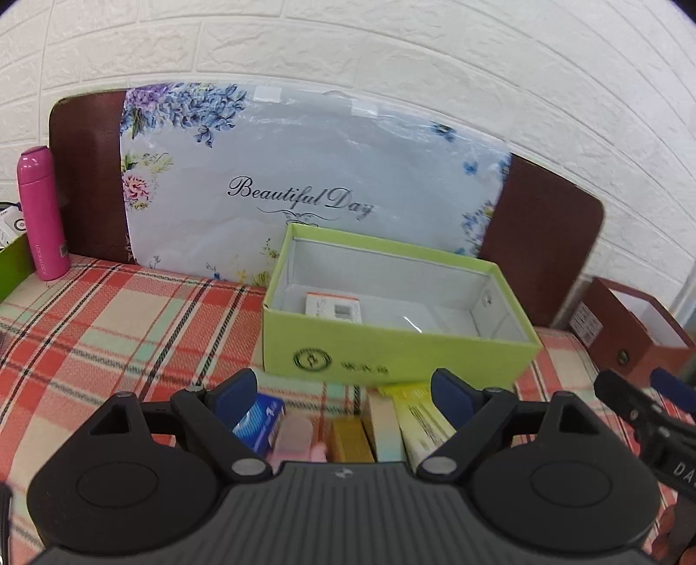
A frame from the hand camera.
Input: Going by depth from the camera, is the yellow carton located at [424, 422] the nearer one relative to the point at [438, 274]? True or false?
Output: True
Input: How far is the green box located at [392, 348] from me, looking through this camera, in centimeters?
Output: I'd estimate 28.2 cm.
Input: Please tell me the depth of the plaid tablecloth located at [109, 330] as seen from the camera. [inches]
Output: 11.8 in or so.
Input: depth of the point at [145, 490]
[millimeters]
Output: About 45 mm from the camera.
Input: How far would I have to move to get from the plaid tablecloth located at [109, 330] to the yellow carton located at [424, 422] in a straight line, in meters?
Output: Close to 0.346 m.
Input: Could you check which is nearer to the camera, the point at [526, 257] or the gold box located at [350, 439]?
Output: The gold box located at [350, 439] is closest.
